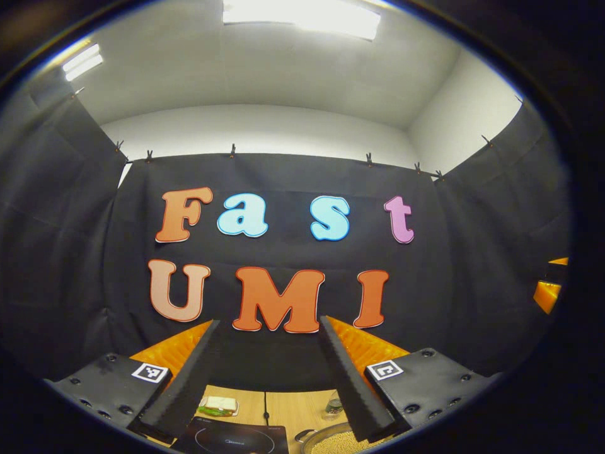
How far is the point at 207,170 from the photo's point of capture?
0.962 metres

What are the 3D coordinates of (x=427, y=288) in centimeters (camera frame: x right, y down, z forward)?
(63.0, 32.8, 80.6)

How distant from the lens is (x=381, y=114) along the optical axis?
6.798 ft

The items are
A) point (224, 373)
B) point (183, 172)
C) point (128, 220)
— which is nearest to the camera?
point (224, 373)

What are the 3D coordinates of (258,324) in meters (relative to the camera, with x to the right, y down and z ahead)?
(-0.158, 0.443, 0.705)

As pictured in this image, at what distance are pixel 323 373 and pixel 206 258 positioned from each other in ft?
2.559

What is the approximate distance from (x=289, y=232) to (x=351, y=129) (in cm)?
191.3

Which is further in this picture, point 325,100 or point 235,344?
point 325,100

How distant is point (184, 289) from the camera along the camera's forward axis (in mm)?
707

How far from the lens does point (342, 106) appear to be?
2048 millimetres

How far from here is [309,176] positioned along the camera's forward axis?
987 mm

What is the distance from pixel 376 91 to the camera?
1708 millimetres

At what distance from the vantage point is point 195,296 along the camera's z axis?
0.702 meters

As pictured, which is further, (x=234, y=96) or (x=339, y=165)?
(x=234, y=96)

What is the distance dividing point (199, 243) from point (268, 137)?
1536 millimetres

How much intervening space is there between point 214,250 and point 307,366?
0.701 metres

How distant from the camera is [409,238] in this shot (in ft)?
2.937

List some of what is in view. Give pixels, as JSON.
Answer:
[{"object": "pale wood-grain worktop", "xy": [297, 410]}]
